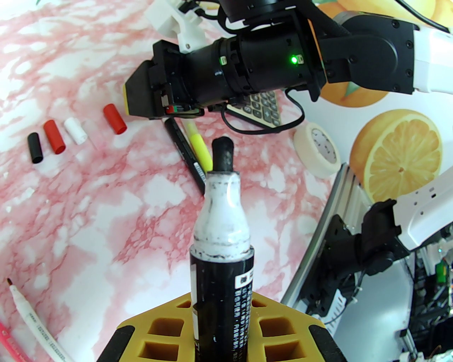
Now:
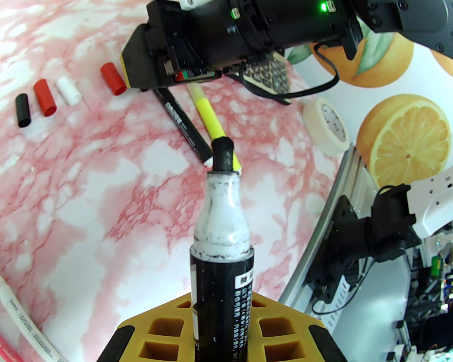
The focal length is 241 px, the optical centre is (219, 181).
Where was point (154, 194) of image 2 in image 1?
[155, 223]
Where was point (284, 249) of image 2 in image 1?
[276, 268]
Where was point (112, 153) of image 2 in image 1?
[117, 187]
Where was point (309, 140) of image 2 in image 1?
[300, 165]
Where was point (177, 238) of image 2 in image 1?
[176, 260]
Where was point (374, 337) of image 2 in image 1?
[375, 347]
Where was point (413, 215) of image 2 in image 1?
[399, 226]
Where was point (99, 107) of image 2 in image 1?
[104, 146]
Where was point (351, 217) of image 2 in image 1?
[345, 235]
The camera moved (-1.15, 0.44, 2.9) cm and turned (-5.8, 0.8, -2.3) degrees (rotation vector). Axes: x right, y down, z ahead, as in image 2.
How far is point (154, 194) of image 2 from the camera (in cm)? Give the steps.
In image 1: (155, 223)
Lens distortion: small
Corrected for the turn = (155, 223) rotated by (5.8, -0.8, 2.3) degrees = (151, 196)
Parallax in x = 151 - 154 = -3 px, too small to triangulate
Estimated depth ≈ 21.0 cm
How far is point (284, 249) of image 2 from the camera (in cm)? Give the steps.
In image 1: (276, 268)
Lens distortion: too large to triangulate
Estimated depth ≈ 27.6 cm
